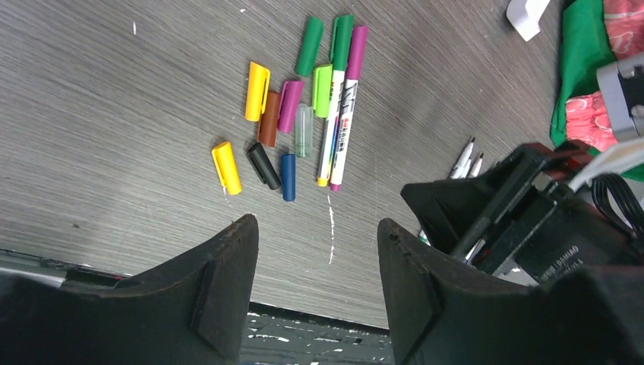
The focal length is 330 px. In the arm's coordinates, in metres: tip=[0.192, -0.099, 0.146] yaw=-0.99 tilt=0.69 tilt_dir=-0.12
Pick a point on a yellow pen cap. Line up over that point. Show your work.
Yellow pen cap: pixel (222, 151)
Spot straight below the gripper: (239, 153)
Offset right in the image ≈ -0.015 m
Offset up in the image ≈ 0.006 m
Image right, in the arm's axes = (cos(yaw), sin(yaw)) = (cos(-0.99), sin(-0.99)) = (0.549, -0.836)
Image up, in the arm's axes = (-sin(yaw), cos(yaw)) = (0.836, 0.549)
Move = offset right × image right + offset up × image up = -0.015 × (0.549, -0.836) + 0.006 × (0.836, 0.549) = (-0.003, 0.016) m
Goal = tip + move = (0.192, -0.099) + (-0.003, 0.016) = (0.189, -0.083) m
Distance to move = √((-0.003)² + 0.016²) = 0.016 m
Lined up already (within 0.02 m)? 0.016 < 0.02, so yes
